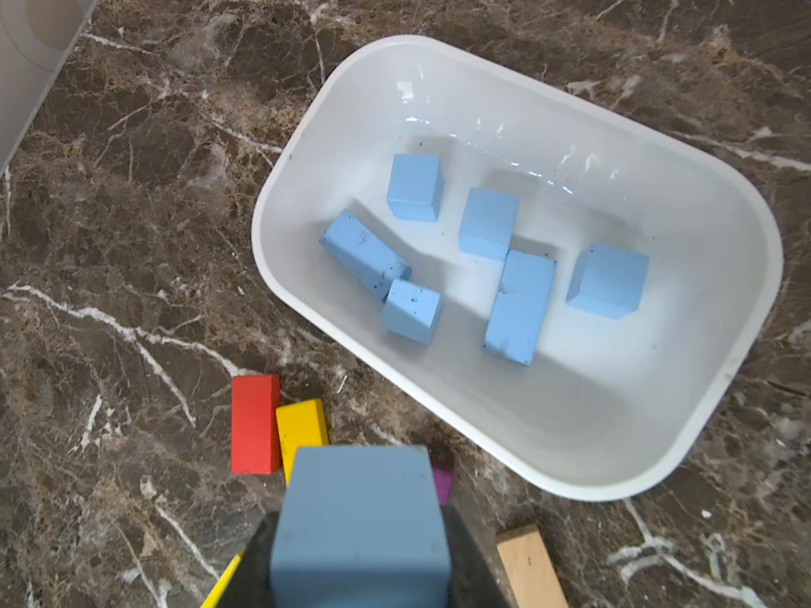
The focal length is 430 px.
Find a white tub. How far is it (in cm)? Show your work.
Pixel: (510, 457)
Opposite edges: (298, 125), (729, 384)
Apparent size = √((729 - 298)² + (384 - 125)²) = 503 px
Physical size ≈ 24.6 cm
Distance = focal length · physical size / apparent size = 430 · 24.6 / 503 = 21.0 cm
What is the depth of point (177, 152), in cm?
36.0
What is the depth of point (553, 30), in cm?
29.6
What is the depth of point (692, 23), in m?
0.273
